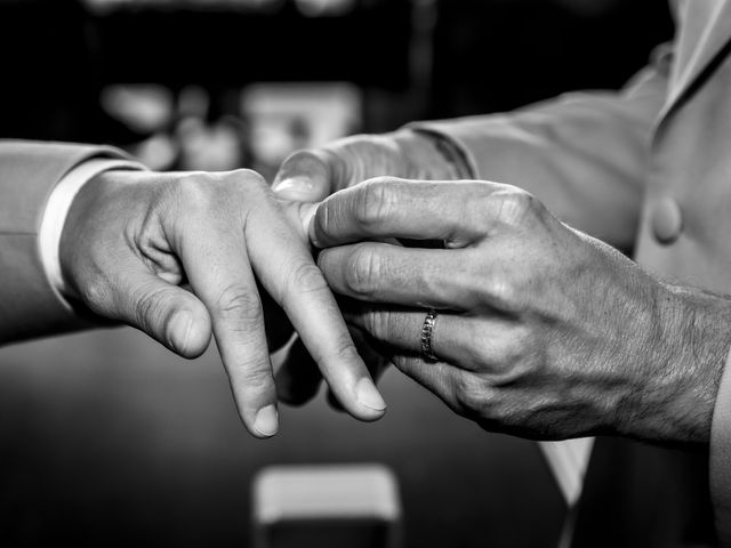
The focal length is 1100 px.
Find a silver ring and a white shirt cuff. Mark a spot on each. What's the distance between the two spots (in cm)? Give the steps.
Silver ring: pixel (428, 336), depth ≈ 41.8 cm
White shirt cuff: pixel (61, 214), depth ≈ 49.0 cm
Offset in the image plane ≈ 16.8 cm
Depth offset = 49.0 - 41.8 = 7.2 cm
Total distance = √(offset in the image plane² + depth offset²) = √(16.8² + 7.2²) = 18.3 cm
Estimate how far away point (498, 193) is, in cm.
39.7
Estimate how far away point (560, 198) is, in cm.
59.4
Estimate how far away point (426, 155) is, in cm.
57.1
